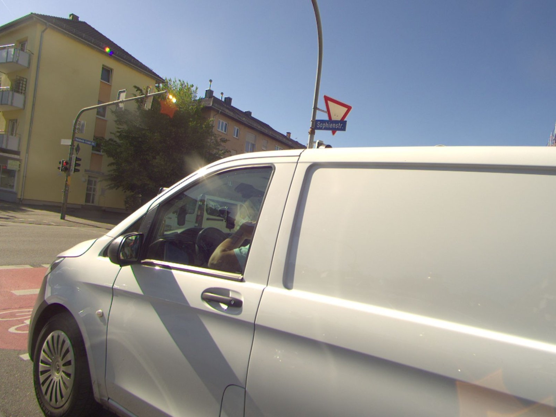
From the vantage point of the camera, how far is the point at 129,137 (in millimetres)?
25081

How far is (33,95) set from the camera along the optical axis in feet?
77.9

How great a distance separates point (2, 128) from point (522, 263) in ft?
107

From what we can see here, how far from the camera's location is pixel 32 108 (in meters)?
23.7

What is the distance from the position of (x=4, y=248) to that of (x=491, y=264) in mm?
9223

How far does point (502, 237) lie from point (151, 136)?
78.1ft

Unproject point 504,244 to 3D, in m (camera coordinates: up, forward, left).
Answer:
(-0.13, 1.29, -0.86)

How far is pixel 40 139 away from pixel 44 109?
207 centimetres

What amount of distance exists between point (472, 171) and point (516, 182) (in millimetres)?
125

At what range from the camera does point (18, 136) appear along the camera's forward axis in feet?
78.3

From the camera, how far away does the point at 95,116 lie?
27.3 meters

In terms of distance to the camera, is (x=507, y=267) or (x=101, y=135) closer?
(x=507, y=267)

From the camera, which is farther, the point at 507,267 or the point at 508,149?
the point at 507,267

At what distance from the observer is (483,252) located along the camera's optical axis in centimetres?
133

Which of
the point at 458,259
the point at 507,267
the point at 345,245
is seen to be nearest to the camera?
the point at 507,267

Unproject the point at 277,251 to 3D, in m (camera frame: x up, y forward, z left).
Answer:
(-0.40, 3.31, 0.00)

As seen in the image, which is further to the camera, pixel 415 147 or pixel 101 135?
pixel 101 135

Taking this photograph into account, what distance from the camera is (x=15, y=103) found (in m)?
23.3

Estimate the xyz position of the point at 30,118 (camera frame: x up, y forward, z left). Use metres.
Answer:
(5.89, 23.72, 16.84)

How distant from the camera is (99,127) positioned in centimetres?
2772

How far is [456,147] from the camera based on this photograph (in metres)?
1.19

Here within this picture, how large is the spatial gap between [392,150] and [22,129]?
29.0m

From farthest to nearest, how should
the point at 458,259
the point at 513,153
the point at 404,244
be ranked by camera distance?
the point at 404,244 > the point at 458,259 > the point at 513,153
